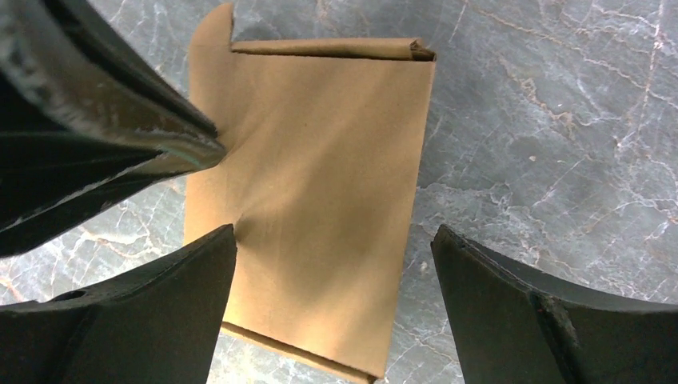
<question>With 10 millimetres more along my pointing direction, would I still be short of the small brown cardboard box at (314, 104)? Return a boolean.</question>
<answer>true</answer>
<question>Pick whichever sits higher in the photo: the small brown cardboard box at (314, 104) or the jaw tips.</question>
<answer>the small brown cardboard box at (314, 104)</answer>
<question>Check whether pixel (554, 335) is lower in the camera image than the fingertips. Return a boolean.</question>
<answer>true</answer>
